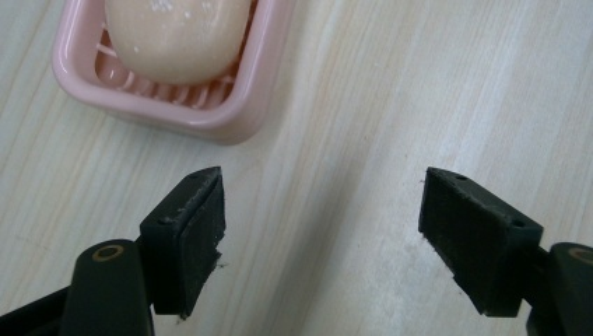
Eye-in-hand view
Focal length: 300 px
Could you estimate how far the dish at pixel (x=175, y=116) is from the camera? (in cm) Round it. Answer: 12
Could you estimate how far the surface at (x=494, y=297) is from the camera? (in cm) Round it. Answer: 7
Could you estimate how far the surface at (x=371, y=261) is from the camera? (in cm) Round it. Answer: 14
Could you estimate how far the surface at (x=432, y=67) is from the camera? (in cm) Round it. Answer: 15
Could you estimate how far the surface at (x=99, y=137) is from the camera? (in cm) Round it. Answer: 15
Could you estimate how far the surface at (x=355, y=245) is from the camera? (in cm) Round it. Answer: 15
